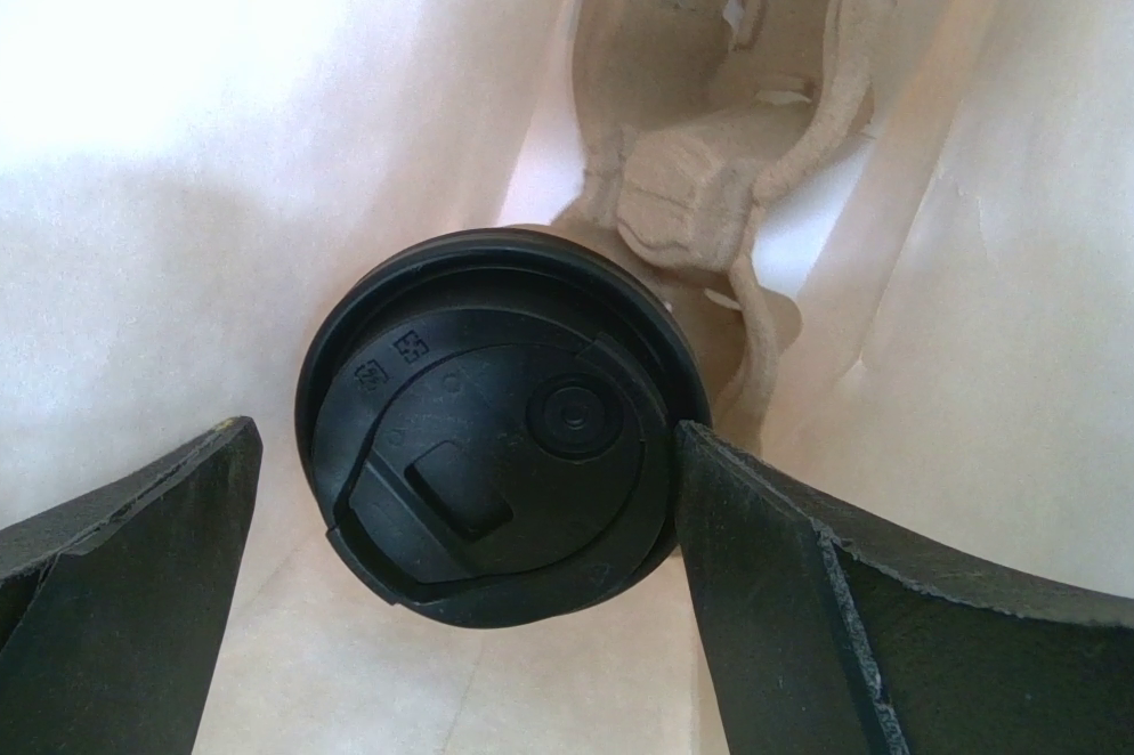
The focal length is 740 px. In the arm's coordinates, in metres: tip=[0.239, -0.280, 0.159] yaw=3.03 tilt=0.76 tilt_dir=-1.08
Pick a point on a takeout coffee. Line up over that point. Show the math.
Takeout coffee: at (499, 421)
Where the gripper would land: (464, 445)
Offset right in the picture ≈ 0.006 m
Offset up in the picture ≈ 0.006 m
Picture right, in the arm's axes = (cos(yaw), sin(yaw)) = (cos(3.03), sin(3.03)) = (-0.994, 0.111)
Picture up, in the arm's axes = (-sin(yaw), cos(yaw)) = (-0.111, -0.994)
Move = offset right × picture right + offset up × picture up = 0.006 × (-0.994, 0.111) + 0.006 × (-0.111, -0.994) = (-0.007, -0.005) m
Target = tip + move = (0.239, -0.280) + (-0.007, -0.005) = (0.232, -0.285) m
Length of the move = √((-0.007)² + (-0.005)²) = 0.009 m
Lined up before the move (within 0.02 m)? 0.009 < 0.02, so yes
